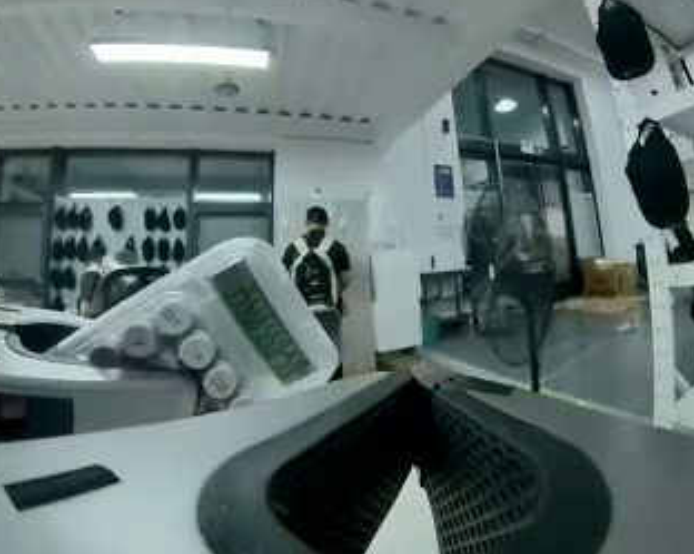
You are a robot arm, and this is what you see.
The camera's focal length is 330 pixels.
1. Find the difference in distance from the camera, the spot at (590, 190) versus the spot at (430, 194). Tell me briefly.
Roughly 96 cm.
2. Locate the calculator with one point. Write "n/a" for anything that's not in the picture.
(212, 319)
